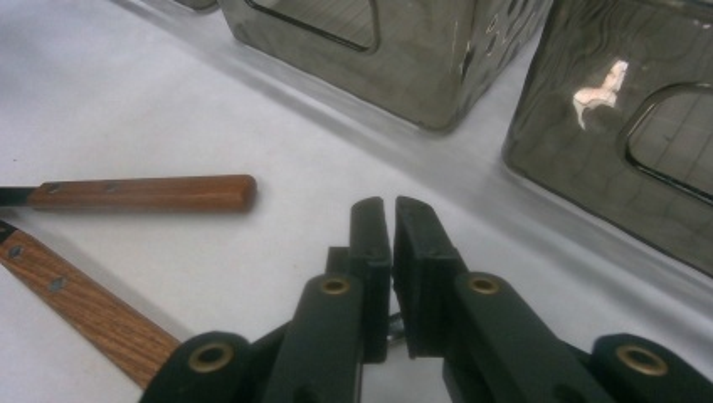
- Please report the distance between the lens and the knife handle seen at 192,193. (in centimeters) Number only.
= 14.9
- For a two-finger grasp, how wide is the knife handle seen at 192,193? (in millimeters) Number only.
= 13
